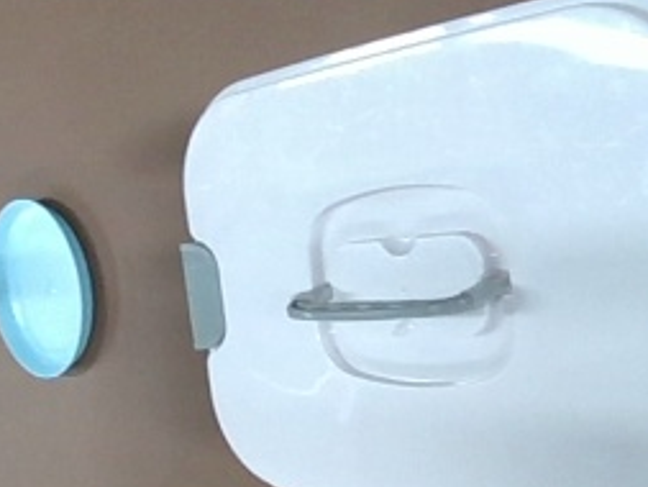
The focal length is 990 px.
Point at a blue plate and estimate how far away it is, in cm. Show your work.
Location: (42, 285)
Edges: (42, 201), (42, 378)
Span in the image = 378 − 201 = 177 px
Real span ≈ 18.8 cm
Distance = focal length × real span / span in the image = 990 × 18.8 / 177 = 105.2 cm
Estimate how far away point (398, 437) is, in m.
0.510
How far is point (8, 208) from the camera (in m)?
1.016
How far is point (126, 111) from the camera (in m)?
0.885
